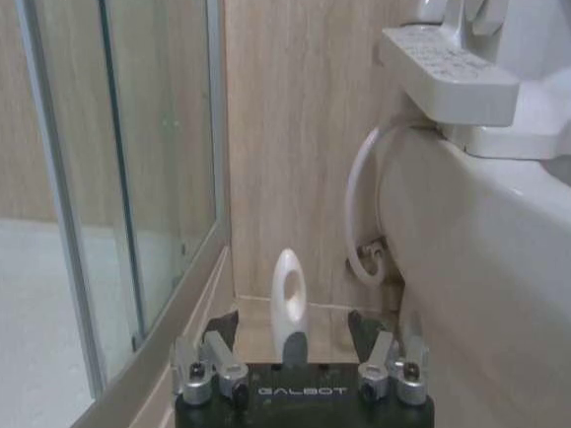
Hey, which is nearer the camera, point [104, 257] or point [177, 134]?
=> point [104, 257]
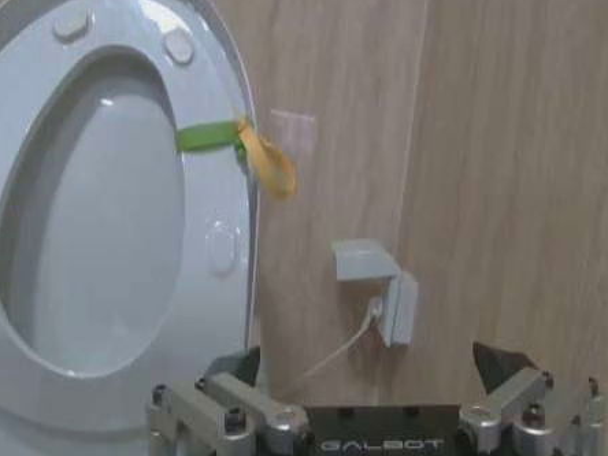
Hey, which is nearer the camera, point [488, 229] or point [348, 74]?
=> point [488, 229]
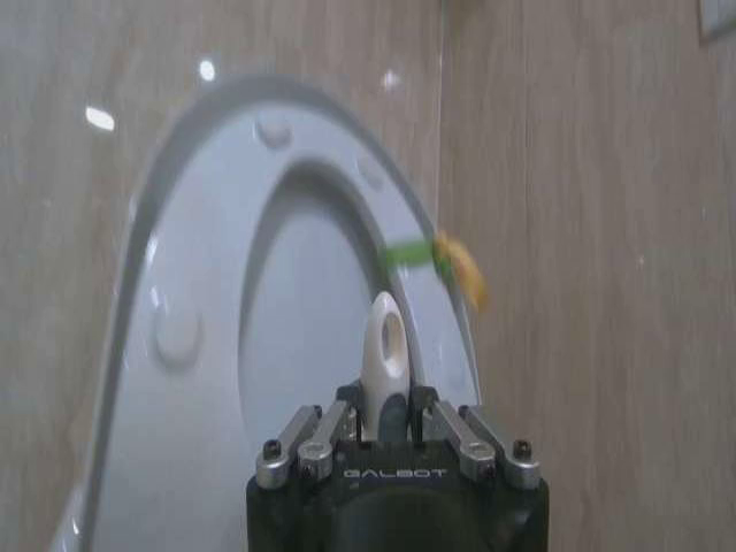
Hey, which is nearer the camera, point [645, 247] or point [582, 50]?
=> point [645, 247]
